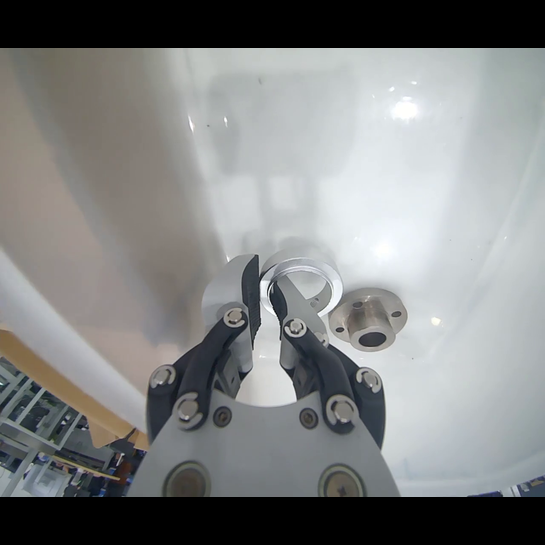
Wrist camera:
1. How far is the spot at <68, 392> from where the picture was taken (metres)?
~0.24 m
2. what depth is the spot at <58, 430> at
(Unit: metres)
~2.67 m
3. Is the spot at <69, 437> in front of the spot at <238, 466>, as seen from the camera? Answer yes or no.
No
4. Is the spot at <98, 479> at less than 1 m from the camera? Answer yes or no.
No
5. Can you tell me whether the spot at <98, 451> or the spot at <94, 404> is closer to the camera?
The spot at <94, 404>
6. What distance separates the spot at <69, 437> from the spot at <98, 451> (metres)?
~0.58 m
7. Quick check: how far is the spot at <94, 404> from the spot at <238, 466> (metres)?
~0.36 m
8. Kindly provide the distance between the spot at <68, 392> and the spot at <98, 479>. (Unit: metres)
~4.34 m
